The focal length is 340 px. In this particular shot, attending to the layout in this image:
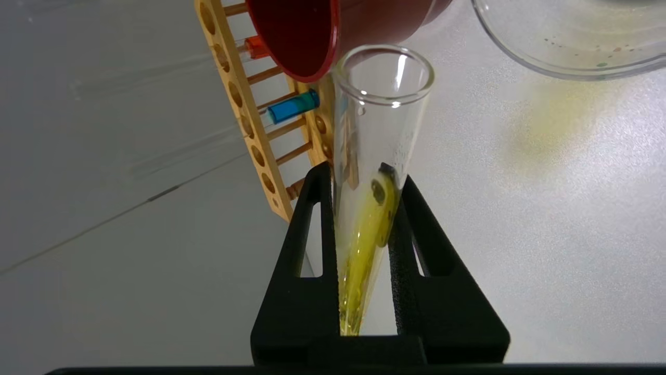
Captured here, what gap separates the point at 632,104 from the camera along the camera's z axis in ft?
0.472

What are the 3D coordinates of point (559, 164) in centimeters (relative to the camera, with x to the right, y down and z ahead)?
(12.6, -1.1, 18.2)

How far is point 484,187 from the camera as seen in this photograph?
232mm

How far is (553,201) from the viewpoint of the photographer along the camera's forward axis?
19.5 centimetres

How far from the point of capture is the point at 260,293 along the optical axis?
65.1 cm

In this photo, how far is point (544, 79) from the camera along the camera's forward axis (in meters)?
0.169

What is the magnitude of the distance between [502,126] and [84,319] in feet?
1.910

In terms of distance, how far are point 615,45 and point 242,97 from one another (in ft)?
0.754

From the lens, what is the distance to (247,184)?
56.0 centimetres

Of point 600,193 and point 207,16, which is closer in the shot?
point 600,193

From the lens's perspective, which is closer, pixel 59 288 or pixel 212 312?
pixel 59 288

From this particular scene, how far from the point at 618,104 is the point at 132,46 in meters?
0.465

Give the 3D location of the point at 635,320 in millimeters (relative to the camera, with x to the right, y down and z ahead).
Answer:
(172, 76, 188)

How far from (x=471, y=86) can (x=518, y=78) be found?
0.097ft

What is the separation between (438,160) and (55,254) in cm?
48.8

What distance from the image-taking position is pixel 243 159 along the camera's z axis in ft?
1.776

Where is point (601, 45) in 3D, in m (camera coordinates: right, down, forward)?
(0.103, -0.053, 0.127)

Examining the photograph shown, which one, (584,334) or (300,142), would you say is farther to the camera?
(300,142)

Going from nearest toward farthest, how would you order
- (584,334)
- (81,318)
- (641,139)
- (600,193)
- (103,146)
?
1. (641,139)
2. (600,193)
3. (584,334)
4. (103,146)
5. (81,318)

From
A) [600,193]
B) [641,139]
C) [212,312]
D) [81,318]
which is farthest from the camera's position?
[212,312]

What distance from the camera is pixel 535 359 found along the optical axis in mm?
272

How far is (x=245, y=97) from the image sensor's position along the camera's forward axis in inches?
10.64

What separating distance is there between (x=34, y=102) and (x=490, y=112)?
1.513 ft
